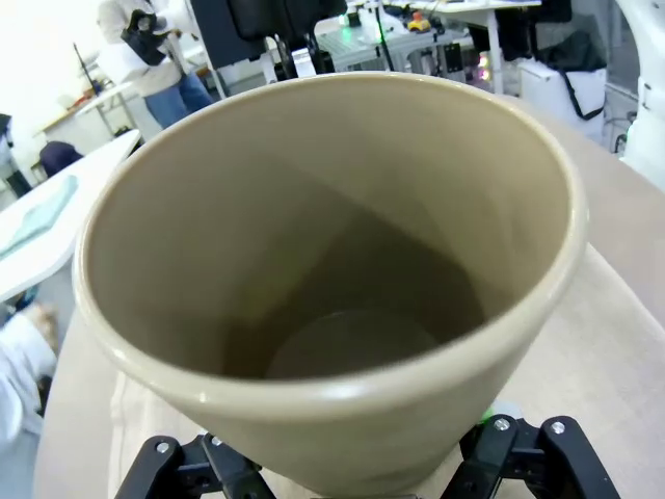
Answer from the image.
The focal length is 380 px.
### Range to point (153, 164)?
3.6 inches

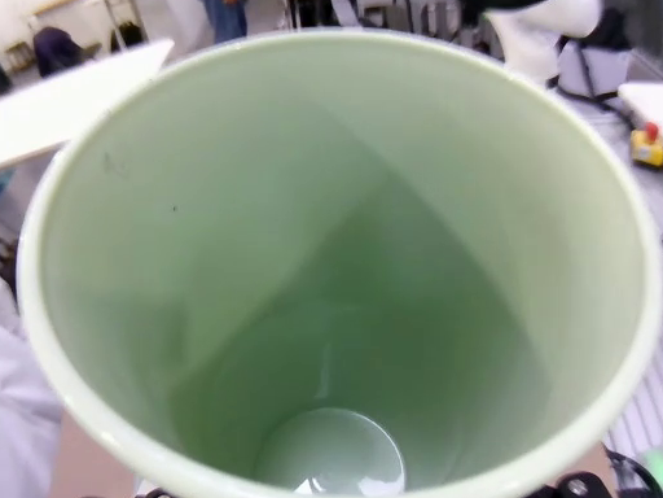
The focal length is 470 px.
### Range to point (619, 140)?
38.3 inches

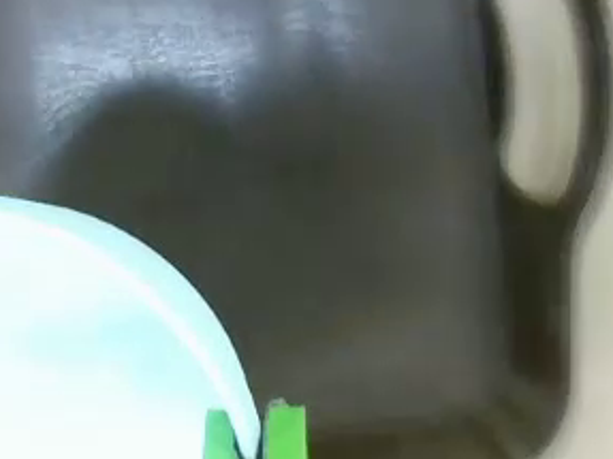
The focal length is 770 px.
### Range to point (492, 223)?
10.0 inches

